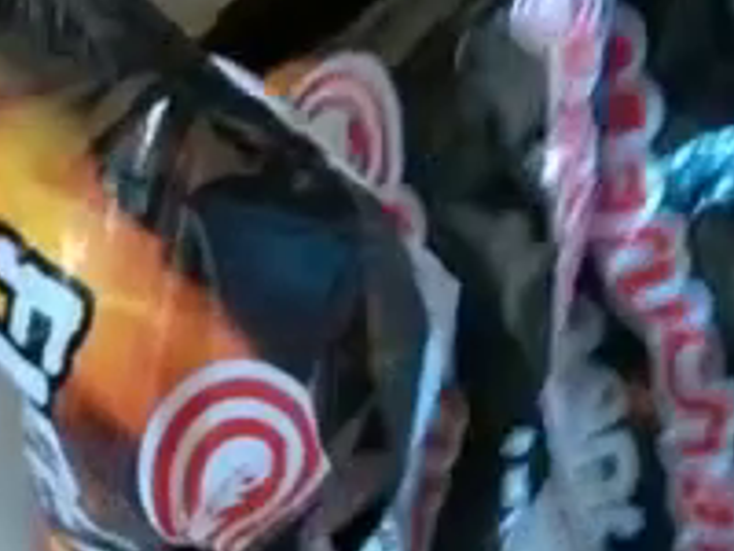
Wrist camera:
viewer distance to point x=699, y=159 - 15.1 centimetres
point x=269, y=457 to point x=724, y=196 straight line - 7.8 centimetres
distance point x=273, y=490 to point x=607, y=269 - 6.8 centimetres
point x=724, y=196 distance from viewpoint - 15.1 centimetres
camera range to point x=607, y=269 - 15.1 centimetres
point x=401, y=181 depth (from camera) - 14.4 centimetres
